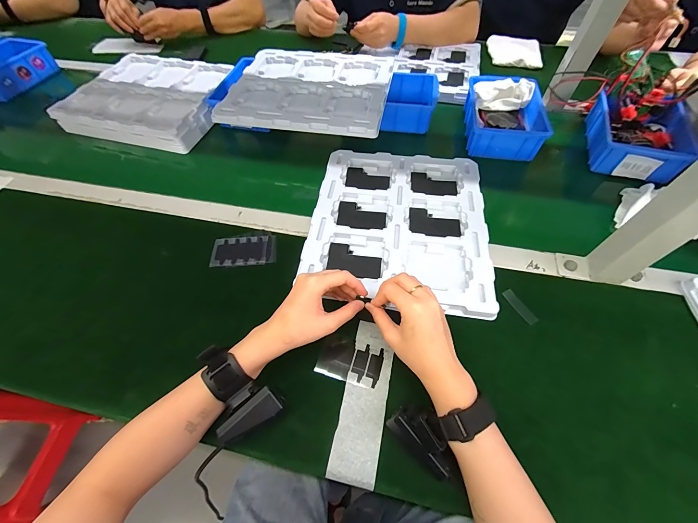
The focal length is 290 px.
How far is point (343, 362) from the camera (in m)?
0.362
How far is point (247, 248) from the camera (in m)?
0.457
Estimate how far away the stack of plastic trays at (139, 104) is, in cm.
68.1
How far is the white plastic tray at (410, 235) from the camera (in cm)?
47.7
